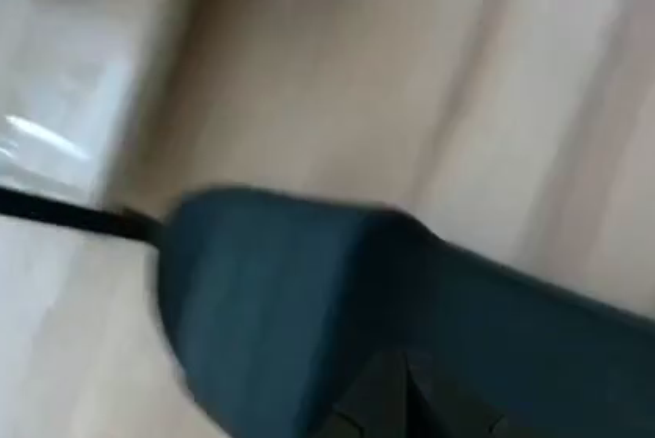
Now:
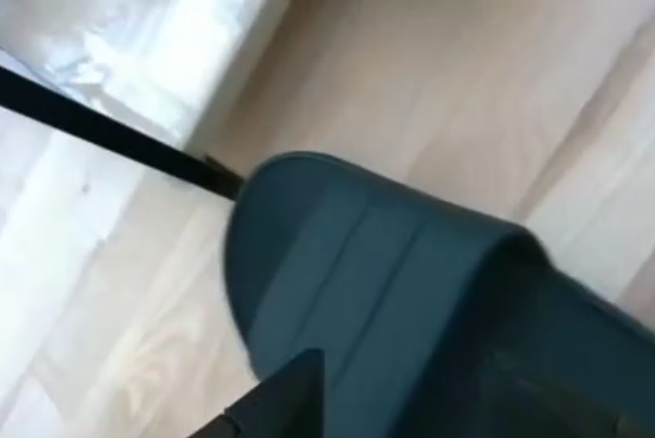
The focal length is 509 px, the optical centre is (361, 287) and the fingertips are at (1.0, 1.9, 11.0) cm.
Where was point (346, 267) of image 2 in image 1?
[247, 278]
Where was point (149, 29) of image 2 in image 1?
[49, 100]
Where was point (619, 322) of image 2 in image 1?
[507, 277]
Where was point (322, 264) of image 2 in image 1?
[227, 282]
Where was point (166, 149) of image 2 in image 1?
[83, 209]
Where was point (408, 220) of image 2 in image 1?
[294, 222]
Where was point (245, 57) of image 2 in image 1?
[143, 99]
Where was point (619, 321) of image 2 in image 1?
[507, 276]
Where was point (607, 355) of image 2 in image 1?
[500, 309]
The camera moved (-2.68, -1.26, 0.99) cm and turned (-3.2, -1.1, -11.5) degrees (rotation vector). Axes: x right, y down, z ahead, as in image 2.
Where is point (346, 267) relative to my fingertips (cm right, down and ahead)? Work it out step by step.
Match in image 1: (247, 278)
Lens distortion: small
Without the rotation = (247, 278) rotated by (3.2, 1.1, 11.5) degrees = (264, 228)
Disparity in x = 264 - 346 = -82 px
Pixels from centre = 264 - 361 = -97 px
Depth = (focal length · move right - pixels from centre · move ahead) / disparity = (509 · (-2.68) - (-97) · 0.99) / (-82) = (-1364.12 - (-96.03)) / (-82) = -1268.09 / (-82) = 15.5 cm
Right of the camera = (x - centre x) · depth / focal length = (346 - 361) · 15.5 / 509 = -0.5 cm
Down from the camera = (y - centre y) · depth / focal length = (267 - 287) · 15.5 / 509 = -0.6 cm
From the fingertips = (right, down, depth) - fingertips = (-0.5, -0.6, 15.5) - (1.0, 1.9, 11.0) = (-1.5, -2.5, 4.5) cm
Would the fingertips close on that exact spot? no
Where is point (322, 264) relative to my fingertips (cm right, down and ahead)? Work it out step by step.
Match in image 1: (227, 282)
Lens distortion: small
Without the rotation = (227, 282) rotated by (3.2, 1.1, 11.5) degrees = (243, 228)
Disparity in x = 243 - 322 = -79 px
Pixels from centre = 243 - 361 = -118 px
Depth = (focal length · move right - pixels from centre · move ahead) / disparity = (509 · (-2.68) - (-118) · 0.99) / (-79) = (-1364.12 - (-116.82)) / (-79) = -1247.3 / (-79) = 15.8 cm
Right of the camera = (x - centre x) · depth / focal length = (322 - 361) · 15.8 / 509 = -1.2 cm
Down from the camera = (y - centre y) · depth / focal length = (264 - 287) · 15.8 / 509 = -0.7 cm
From the fingertips = (right, down, depth) - fingertips = (-1.2, -0.7, 15.8) - (1.0, 1.9, 11.0) = (-2.2, -2.6, 4.8) cm
Would the fingertips close on that exact spot? no
